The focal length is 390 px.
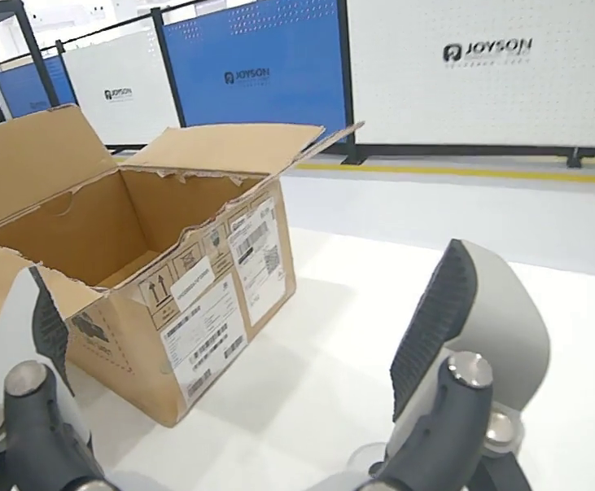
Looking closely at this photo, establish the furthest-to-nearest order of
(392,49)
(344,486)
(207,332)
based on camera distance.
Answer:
(392,49), (207,332), (344,486)

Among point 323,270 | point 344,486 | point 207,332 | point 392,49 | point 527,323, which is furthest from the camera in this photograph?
point 392,49

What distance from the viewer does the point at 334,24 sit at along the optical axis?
93.12 inches

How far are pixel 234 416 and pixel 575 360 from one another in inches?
12.19

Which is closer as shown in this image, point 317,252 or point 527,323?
point 527,323

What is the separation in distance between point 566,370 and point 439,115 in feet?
7.59

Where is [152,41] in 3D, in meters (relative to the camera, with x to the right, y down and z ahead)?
(-1.148, -1.618, 2.918)

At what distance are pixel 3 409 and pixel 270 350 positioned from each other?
368 millimetres

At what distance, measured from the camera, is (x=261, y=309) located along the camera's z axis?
1.475 ft

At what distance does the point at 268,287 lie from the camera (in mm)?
453

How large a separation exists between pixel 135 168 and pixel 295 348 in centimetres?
35.4

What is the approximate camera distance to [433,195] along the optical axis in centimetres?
208.4

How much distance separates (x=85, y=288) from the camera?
28.7 cm

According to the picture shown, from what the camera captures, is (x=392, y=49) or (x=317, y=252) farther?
(x=392, y=49)

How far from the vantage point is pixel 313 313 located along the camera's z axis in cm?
47.3

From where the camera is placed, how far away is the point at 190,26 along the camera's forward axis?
2.78 metres

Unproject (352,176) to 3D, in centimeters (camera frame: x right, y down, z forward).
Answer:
(34.1, -42.8, 248.8)

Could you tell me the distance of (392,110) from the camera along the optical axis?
251.5 cm

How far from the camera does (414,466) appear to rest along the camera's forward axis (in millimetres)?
72

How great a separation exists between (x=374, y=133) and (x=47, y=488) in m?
2.77

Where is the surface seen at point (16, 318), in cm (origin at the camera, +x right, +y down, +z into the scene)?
(-6.8, 1.8, 9.0)

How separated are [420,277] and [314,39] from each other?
7.851ft

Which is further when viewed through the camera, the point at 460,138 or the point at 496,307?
the point at 460,138
